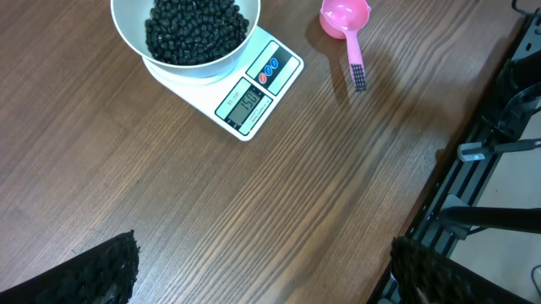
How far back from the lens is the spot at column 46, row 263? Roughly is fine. 13 in.
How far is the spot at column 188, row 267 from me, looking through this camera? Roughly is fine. 14 in.
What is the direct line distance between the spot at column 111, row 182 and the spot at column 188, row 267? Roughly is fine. 6 in.
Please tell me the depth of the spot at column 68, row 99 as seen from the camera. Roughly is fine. 15 in.
